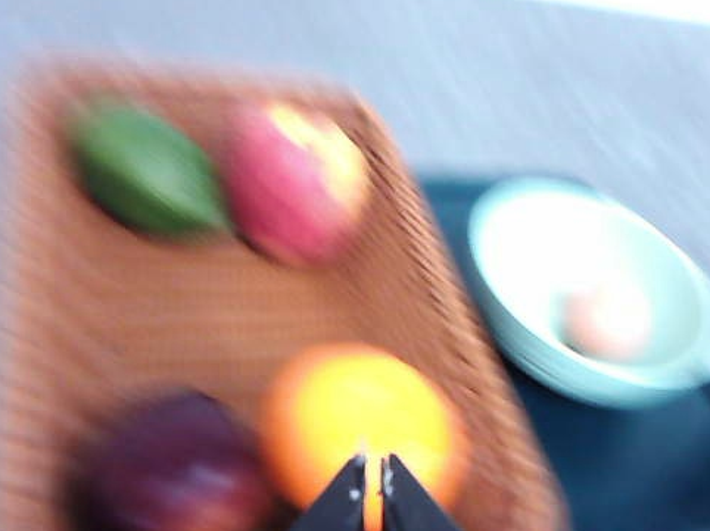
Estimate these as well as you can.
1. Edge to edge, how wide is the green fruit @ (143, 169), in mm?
55
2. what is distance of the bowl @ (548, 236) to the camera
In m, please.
0.424
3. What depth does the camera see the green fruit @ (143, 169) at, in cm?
32.7
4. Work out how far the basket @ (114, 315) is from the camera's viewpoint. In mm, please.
325
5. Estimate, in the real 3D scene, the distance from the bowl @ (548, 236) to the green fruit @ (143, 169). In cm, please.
24.3
